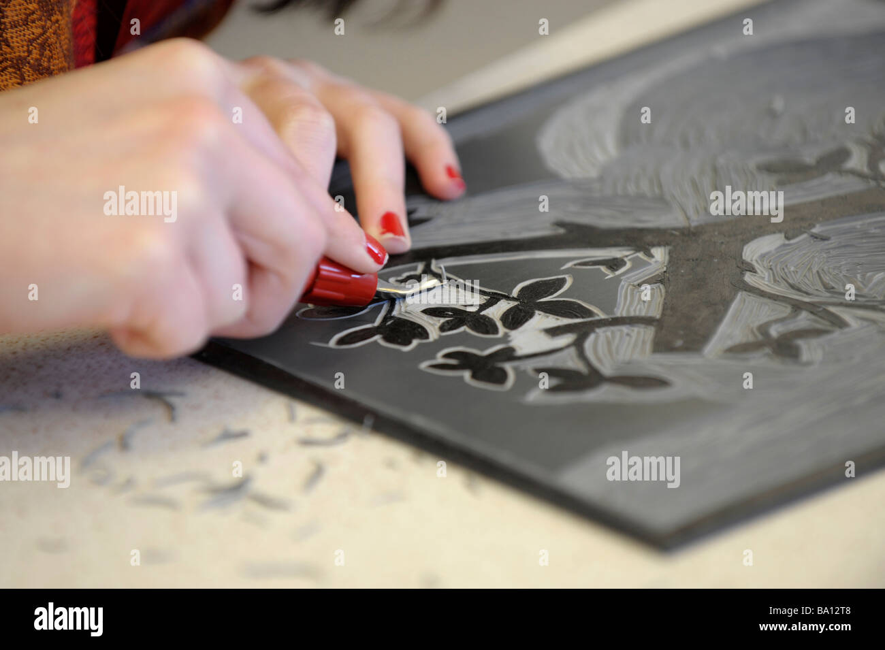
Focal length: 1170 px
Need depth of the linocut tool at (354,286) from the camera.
0.498 meters
